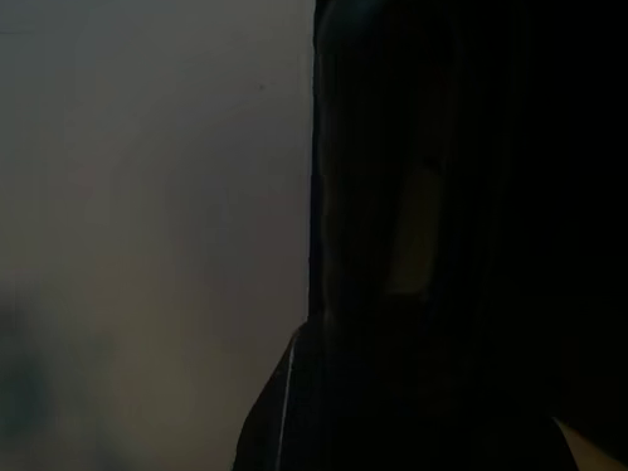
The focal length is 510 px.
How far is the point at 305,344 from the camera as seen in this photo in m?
0.08

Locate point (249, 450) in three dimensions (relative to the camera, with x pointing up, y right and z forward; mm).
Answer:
(-30, -9, 71)

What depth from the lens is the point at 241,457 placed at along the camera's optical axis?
7.1 cm

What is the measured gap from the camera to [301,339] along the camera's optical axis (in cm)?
8.1

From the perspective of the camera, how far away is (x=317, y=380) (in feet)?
0.25

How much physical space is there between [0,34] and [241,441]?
291 millimetres

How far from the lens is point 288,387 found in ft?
0.24

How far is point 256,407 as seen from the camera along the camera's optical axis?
0.289ft

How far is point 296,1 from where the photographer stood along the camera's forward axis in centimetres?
22.5

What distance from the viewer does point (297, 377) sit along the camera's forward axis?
0.07 metres

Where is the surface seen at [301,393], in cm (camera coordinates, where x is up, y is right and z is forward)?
(-2.3, -0.2, 7.3)

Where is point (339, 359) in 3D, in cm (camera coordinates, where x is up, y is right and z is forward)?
(-1.9, 0.4, 8.0)

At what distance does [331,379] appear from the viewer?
7.8cm
